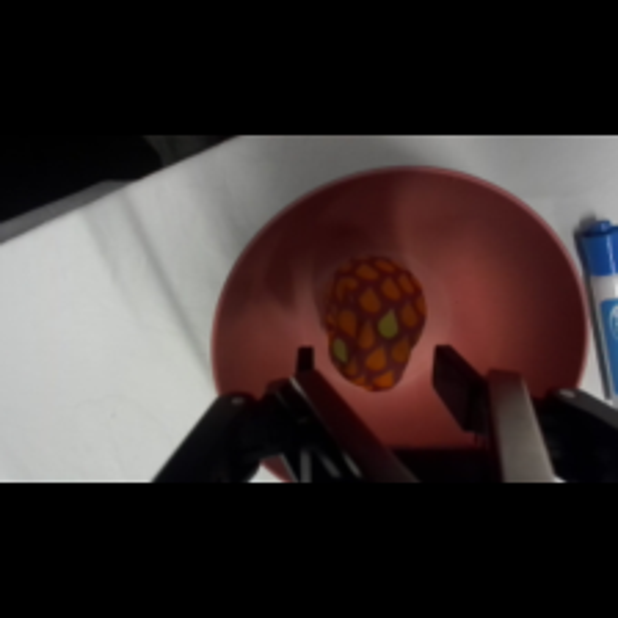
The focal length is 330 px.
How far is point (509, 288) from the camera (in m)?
0.172
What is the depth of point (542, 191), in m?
0.187
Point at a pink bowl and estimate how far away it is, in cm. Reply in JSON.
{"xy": [500, 288], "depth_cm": 17.7}
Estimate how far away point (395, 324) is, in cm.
15.3
